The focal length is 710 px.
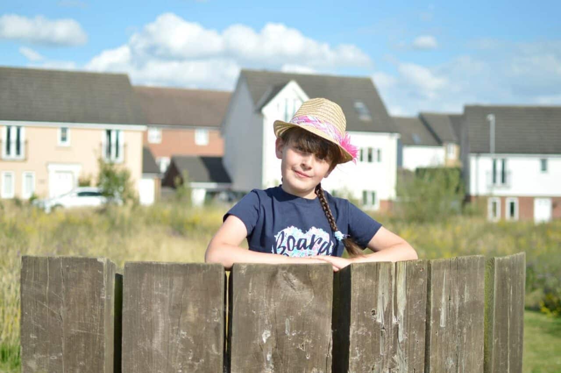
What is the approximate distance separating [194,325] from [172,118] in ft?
214

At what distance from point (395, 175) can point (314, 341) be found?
45006 mm

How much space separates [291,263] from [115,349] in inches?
29.6

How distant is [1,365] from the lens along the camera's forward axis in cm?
556

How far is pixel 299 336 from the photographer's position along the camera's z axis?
8.83 feet

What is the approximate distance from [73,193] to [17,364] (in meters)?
31.4

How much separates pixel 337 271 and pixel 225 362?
56cm

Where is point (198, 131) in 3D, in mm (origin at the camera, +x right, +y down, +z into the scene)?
(-7710, -5168, 66938)

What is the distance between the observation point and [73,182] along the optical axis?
44500mm

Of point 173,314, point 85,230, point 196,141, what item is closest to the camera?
point 173,314

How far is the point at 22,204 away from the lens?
1955cm

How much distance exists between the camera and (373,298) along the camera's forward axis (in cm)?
276

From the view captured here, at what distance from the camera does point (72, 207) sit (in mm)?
23984

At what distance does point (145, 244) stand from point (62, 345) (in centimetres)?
1081

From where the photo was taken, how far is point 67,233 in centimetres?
1258

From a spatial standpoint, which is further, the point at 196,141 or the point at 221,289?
the point at 196,141

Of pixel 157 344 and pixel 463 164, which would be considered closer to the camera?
pixel 157 344

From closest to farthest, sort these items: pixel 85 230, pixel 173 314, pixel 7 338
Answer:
pixel 173 314, pixel 7 338, pixel 85 230

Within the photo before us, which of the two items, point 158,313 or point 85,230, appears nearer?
point 158,313

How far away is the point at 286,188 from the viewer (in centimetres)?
332

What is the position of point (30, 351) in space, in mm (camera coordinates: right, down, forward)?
(-938, 619, 2666)

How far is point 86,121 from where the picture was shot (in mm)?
44312

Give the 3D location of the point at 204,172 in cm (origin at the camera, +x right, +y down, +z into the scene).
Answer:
(-549, -105, 5150)
